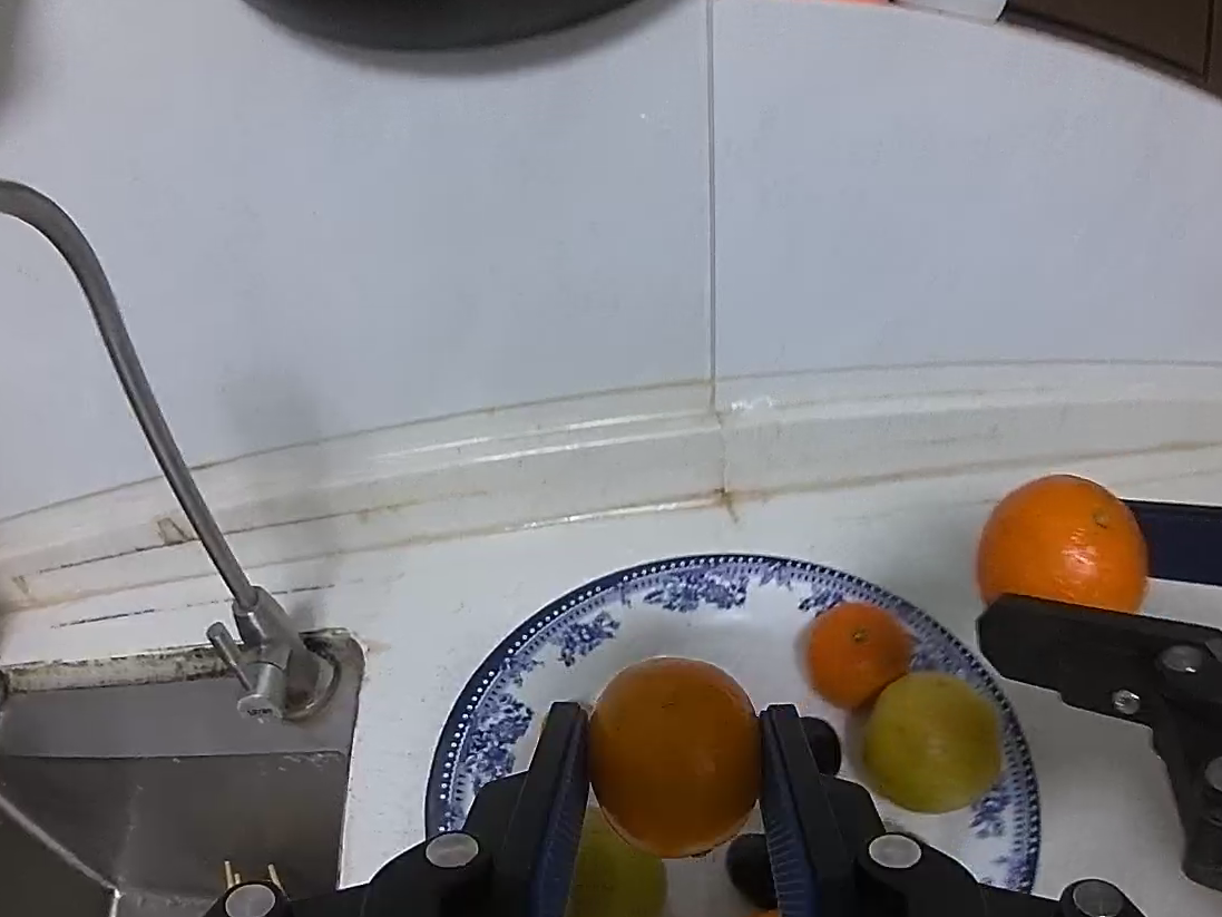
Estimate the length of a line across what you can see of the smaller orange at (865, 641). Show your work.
Actual span ≈ 4.1 cm
Edges: (812, 685), (895, 617)
Span in the image = √((895 − 812)² + (685 − 617)²) = 107 px
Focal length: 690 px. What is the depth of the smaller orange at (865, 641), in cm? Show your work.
Distance from the camera = focal length × actual span / span in the image = 690 × 4.1 / 107 = 26.4 cm
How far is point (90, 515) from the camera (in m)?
0.297
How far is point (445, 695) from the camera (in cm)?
27.3
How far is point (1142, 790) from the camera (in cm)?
21.9
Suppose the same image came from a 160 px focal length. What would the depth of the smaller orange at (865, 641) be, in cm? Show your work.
Distance from the camera = focal length × actual span / span in the image = 160 × 4.1 / 107 = 6.1 cm
